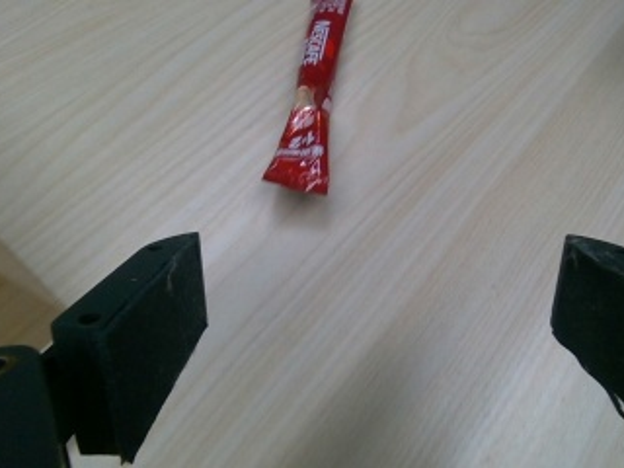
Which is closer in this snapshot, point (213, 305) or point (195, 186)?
point (213, 305)

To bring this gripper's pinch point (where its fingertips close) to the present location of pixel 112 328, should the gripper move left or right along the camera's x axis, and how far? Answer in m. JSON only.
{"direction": "left", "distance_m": 0.047}

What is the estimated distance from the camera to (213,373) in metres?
0.158

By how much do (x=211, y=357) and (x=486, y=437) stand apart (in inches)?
4.08

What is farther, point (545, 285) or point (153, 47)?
point (153, 47)

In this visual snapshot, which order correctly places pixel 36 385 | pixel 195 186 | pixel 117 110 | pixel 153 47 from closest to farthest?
pixel 36 385 → pixel 195 186 → pixel 117 110 → pixel 153 47

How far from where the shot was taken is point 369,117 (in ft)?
0.703

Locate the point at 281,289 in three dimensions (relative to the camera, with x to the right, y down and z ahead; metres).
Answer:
(-0.012, 0.022, 0.172)

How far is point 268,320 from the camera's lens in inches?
6.55

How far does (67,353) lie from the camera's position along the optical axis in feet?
0.209

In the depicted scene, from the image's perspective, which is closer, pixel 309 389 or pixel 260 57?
pixel 309 389

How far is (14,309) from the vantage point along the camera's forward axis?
142 mm

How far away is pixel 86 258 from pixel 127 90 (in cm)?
9.5

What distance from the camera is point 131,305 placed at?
69mm

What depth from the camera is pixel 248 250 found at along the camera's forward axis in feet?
0.593

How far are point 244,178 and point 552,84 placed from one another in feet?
0.578

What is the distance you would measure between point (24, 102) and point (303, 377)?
195mm

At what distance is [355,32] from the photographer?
244 millimetres

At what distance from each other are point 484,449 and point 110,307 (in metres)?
0.136

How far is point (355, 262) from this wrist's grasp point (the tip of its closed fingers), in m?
0.065

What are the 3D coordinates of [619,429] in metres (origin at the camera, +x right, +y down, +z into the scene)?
(0.112, 0.071, 0.145)

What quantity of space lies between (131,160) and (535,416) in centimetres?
20.1

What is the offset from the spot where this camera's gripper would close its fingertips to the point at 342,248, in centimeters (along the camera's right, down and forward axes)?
(-0.4, -0.1, 6.8)

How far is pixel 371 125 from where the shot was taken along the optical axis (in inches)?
8.35

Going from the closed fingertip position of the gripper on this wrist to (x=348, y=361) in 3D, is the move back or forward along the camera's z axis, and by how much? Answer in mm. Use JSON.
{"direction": "forward", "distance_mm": 46}

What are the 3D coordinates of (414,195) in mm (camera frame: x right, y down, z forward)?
(47, -18, 192)

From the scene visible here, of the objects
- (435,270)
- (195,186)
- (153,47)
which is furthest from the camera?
(153,47)
